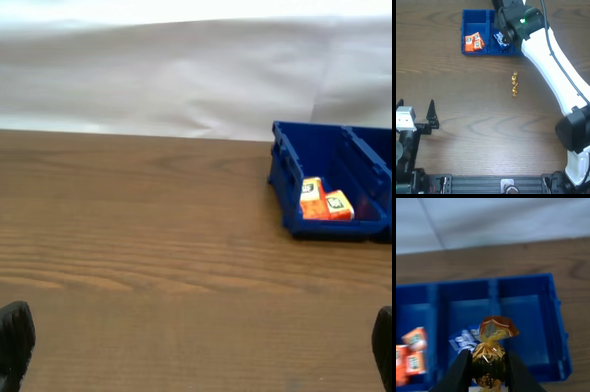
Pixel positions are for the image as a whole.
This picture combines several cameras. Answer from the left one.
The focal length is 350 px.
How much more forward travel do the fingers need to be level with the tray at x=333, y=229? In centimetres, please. 26.0 cm
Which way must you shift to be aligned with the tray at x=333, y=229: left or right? Right
